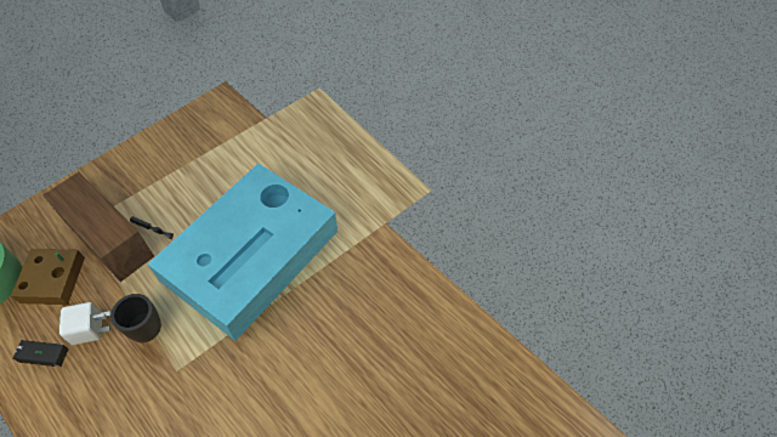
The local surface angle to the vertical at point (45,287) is 90 deg.
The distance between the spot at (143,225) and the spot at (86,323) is 17.6cm.
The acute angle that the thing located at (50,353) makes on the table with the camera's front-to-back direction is 83 deg.
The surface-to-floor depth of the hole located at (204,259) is 0.8cm.
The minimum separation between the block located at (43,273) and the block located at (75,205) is 1.3cm.
